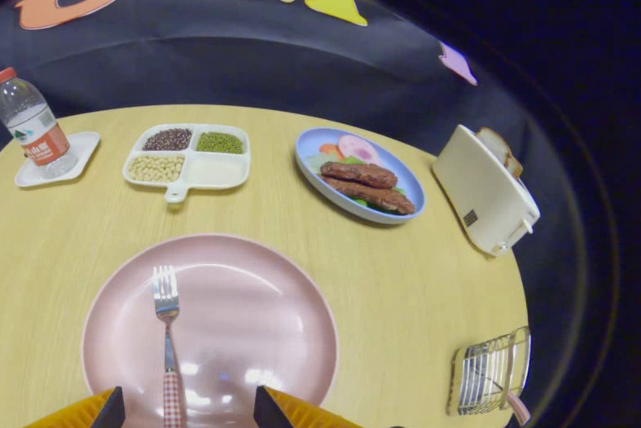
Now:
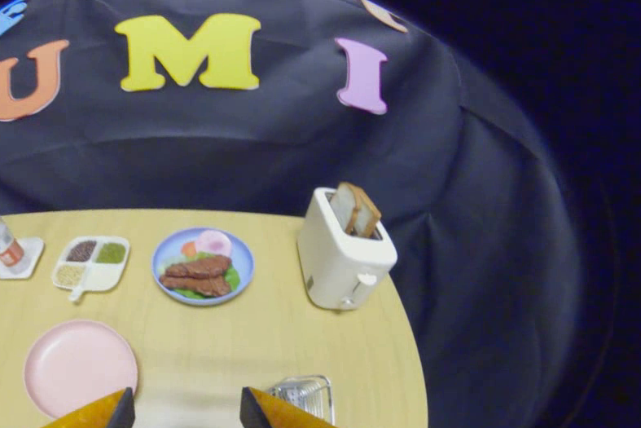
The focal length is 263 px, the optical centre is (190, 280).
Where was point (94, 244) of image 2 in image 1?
[187, 133]
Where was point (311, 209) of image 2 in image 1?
[455, 144]
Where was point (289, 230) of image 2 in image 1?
[422, 160]
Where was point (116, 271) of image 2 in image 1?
[238, 163]
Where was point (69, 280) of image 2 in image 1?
[157, 175]
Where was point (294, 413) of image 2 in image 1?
on the gripper
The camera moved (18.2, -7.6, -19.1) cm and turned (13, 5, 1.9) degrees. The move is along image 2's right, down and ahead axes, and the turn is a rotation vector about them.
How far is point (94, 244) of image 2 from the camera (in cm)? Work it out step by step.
In image 1: (187, 133)
Lens distortion: too large to triangulate
Estimated depth ≈ 57.0 cm
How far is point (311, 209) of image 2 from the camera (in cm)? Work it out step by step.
In image 1: (455, 144)
Lens distortion: too large to triangulate
Estimated depth ≈ 46.7 cm
